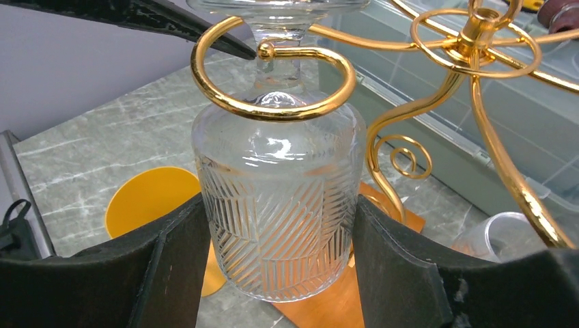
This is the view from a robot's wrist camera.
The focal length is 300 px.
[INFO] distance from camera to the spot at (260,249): 11.2 cm
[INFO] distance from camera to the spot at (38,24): 44.9 cm
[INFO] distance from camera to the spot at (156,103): 56.3 cm
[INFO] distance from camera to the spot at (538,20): 35.0 cm
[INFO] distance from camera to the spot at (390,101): 41.9 cm
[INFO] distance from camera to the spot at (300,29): 9.0 cm
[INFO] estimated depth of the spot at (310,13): 8.6 cm
